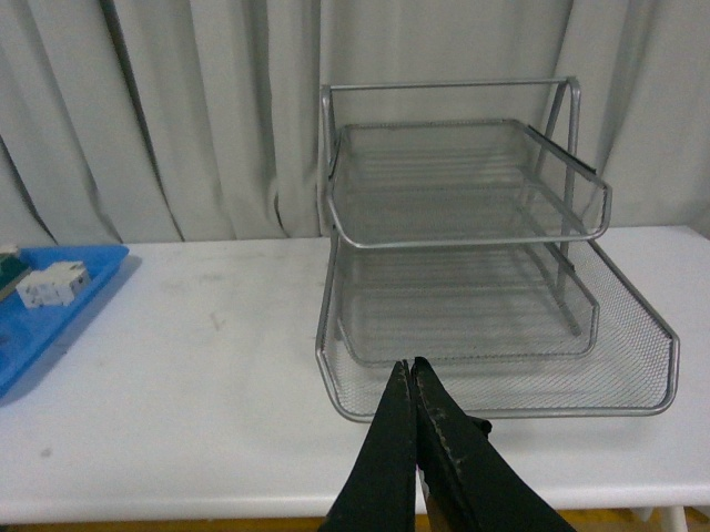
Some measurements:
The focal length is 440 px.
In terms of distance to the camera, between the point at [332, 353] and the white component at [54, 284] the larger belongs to the white component at [54, 284].
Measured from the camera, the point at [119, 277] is 0.67 meters away.
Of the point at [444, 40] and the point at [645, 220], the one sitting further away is the point at [645, 220].
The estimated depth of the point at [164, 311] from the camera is 0.59 meters.
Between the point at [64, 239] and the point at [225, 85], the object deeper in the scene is the point at [64, 239].
